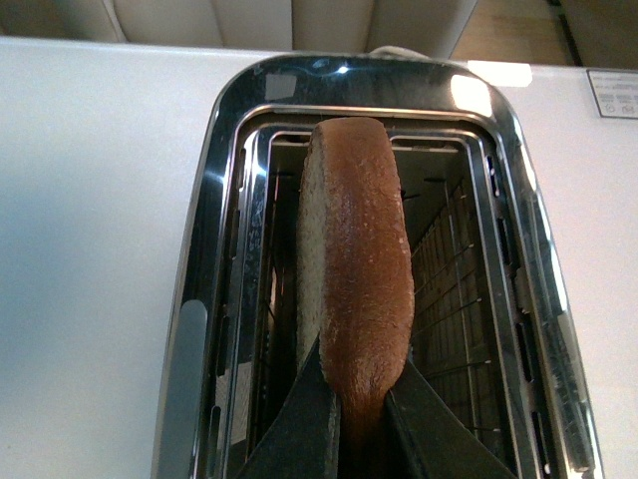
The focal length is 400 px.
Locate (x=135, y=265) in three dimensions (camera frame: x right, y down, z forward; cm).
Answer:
(-16.5, 2.0, 35.5)

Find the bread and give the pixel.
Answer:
(354, 270)

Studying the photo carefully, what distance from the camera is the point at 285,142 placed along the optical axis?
0.611ft

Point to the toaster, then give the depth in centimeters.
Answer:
[220, 200], 17.0 centimeters

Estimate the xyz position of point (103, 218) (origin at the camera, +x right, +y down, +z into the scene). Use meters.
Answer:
(-0.203, -0.024, 0.372)

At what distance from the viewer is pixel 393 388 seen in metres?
0.073

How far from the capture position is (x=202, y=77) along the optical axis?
1.474ft

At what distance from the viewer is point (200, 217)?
0.168 meters

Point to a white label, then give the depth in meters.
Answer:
[613,95], 0.460 meters

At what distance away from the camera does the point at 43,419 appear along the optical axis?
30.2 centimetres

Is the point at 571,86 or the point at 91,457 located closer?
the point at 91,457

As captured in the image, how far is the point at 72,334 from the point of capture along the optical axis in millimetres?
328

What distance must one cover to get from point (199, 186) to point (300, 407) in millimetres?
129

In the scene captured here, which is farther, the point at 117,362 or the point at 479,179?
the point at 117,362

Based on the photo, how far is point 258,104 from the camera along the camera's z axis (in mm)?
186

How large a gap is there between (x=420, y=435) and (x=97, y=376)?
0.329 meters

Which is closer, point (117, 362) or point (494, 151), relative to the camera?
point (494, 151)

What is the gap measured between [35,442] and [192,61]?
1.319ft

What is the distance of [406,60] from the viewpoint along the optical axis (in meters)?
0.202
